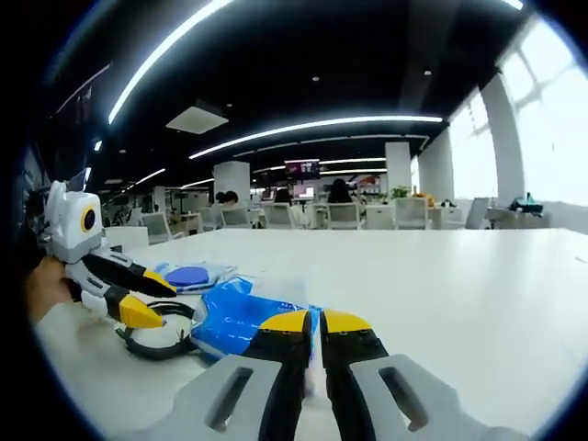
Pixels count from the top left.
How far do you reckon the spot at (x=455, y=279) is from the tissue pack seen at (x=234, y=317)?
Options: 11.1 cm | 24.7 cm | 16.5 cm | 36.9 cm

36.9 cm

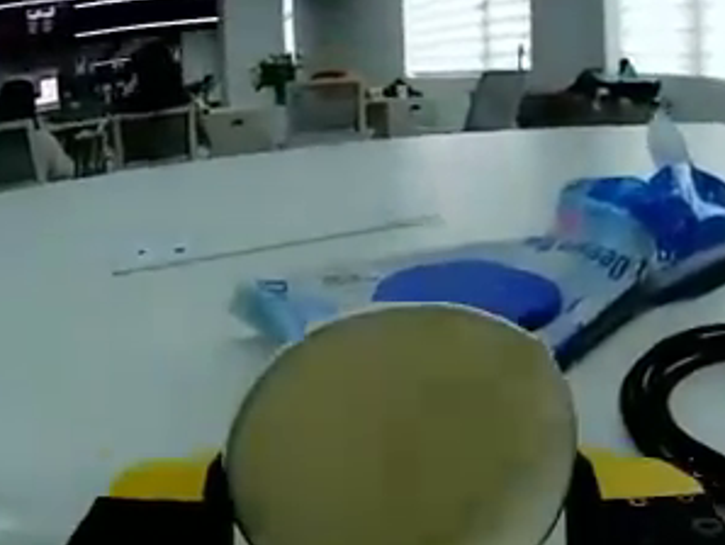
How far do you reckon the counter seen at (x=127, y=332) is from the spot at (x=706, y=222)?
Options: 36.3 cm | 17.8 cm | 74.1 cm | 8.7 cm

36.3 cm

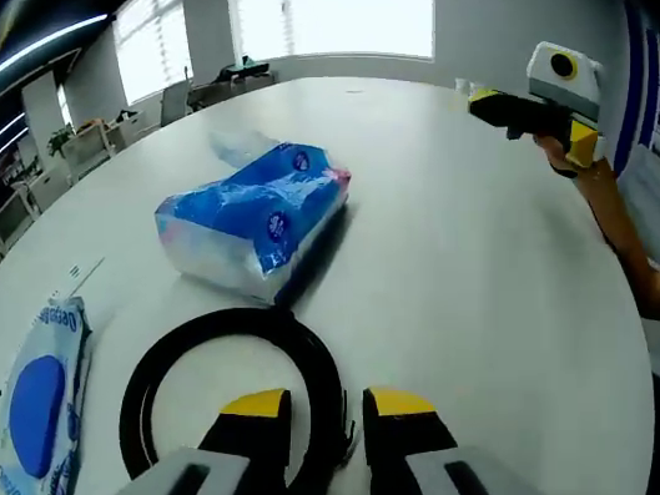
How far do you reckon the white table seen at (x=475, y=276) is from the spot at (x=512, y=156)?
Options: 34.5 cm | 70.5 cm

34.5 cm

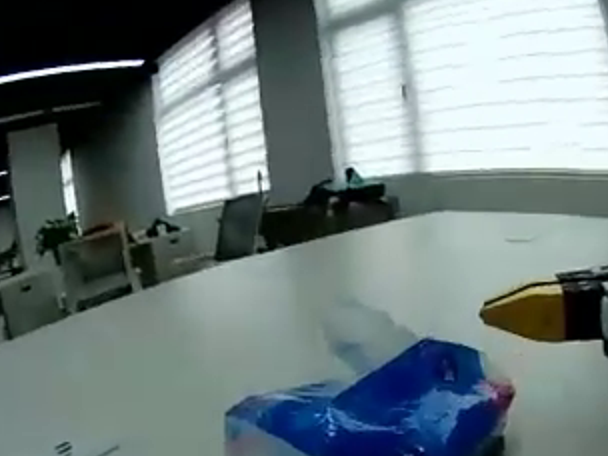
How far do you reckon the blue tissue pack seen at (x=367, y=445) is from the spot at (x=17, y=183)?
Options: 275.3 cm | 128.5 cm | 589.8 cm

589.8 cm

